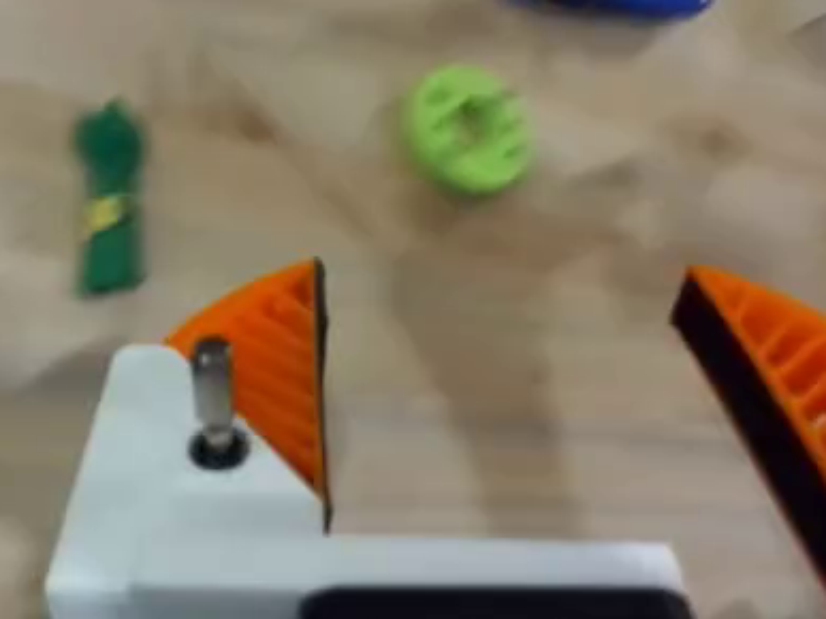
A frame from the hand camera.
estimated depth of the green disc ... 52.5 cm.
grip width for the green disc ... 8.9 cm.
